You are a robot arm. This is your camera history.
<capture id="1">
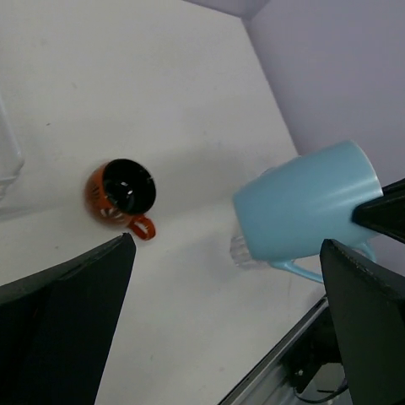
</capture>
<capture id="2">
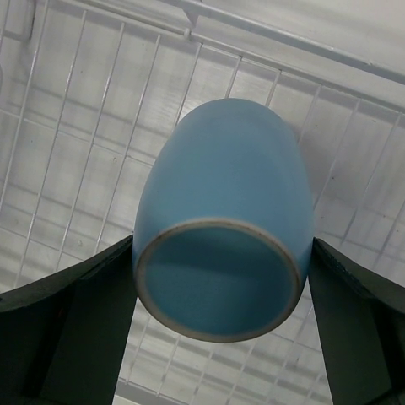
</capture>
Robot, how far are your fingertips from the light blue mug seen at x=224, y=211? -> roughly 4.6 centimeters
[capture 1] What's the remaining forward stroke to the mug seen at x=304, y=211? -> roughly 7.0 centimeters
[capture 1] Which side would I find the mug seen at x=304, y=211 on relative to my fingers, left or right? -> right
